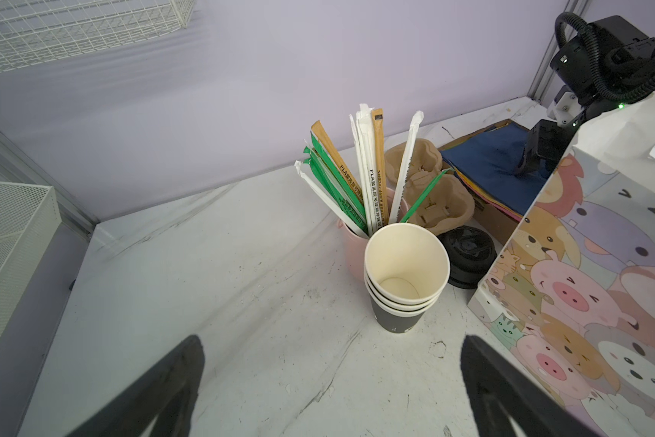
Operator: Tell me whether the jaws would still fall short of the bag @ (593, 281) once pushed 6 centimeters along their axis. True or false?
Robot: True
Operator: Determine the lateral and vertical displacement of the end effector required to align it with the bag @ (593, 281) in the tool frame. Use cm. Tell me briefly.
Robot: Shift 20.1 centimeters right and 5.2 centimeters down.
